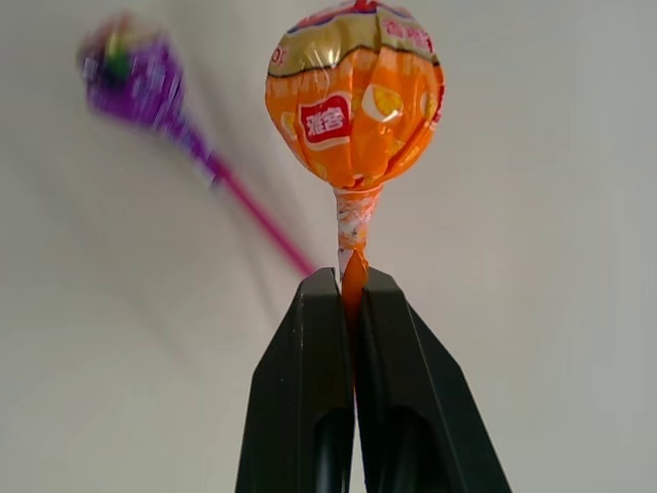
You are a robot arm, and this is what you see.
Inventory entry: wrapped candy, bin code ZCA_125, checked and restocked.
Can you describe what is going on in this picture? A black gripper is holding a wrapped orange lollipop by its stick. Behind it, a second lollipop with a purple wrapper and a pink stick lies out of focus on a plain pale surface.
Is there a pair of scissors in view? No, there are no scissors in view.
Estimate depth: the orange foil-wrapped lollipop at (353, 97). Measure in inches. From the lens, the orange foil-wrapped lollipop at (353, 97) is about 3.1 in away.
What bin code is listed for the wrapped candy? ZCA_125
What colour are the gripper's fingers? Black
